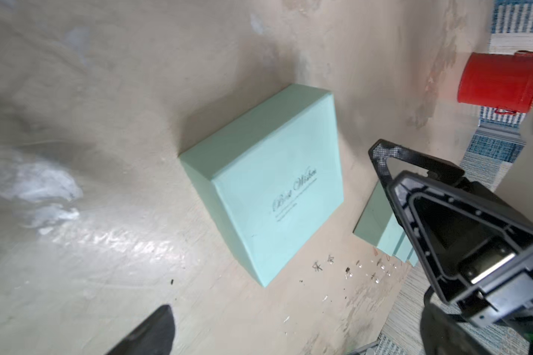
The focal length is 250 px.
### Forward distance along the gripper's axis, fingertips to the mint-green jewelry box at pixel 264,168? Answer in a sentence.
Looking down the gripper's axis, the fingertips are behind the mint-green jewelry box at pixel 264,168 by 53 millimetres.

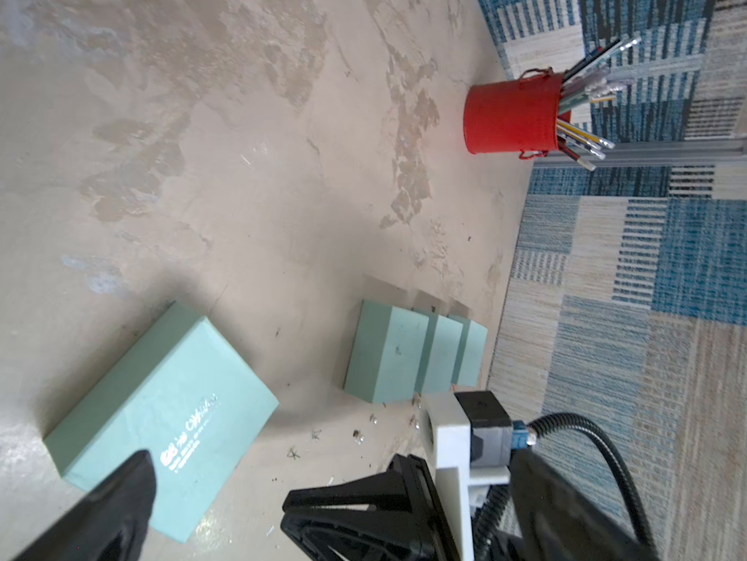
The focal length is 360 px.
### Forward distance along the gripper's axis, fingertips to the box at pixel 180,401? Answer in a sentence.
Looking down the gripper's axis, the fingertips are behind the box at pixel 180,401 by 77 millimetres.

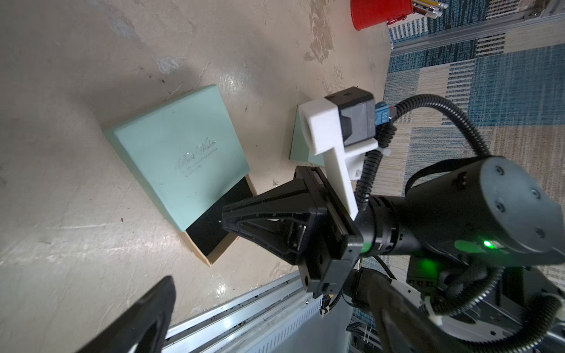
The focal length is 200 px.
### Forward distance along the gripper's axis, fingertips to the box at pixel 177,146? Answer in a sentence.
Looking down the gripper's axis, the fingertips are behind the box at pixel 177,146 by 78 millimetres.

